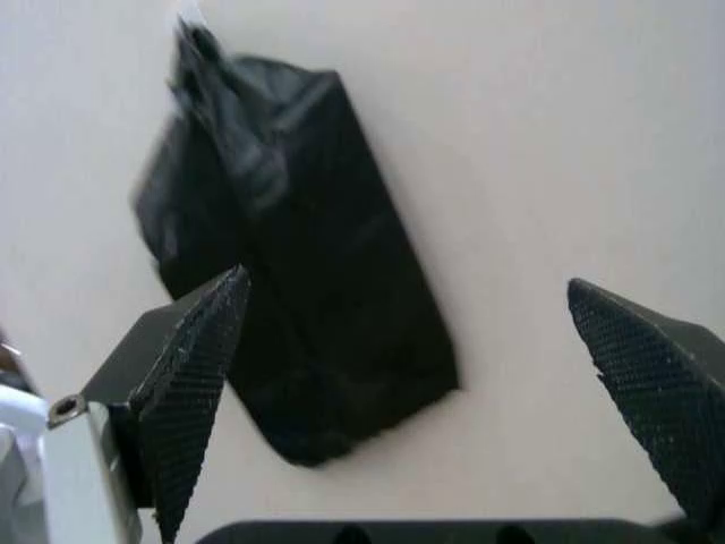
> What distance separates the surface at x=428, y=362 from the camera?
48.9 cm.
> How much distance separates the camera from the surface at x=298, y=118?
43.2 cm.
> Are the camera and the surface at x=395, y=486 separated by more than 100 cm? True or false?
False.
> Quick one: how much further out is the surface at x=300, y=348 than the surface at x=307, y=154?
7.1 cm.
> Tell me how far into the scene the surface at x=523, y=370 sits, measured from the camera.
50.1 cm.
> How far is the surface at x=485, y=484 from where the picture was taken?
55.2 cm.
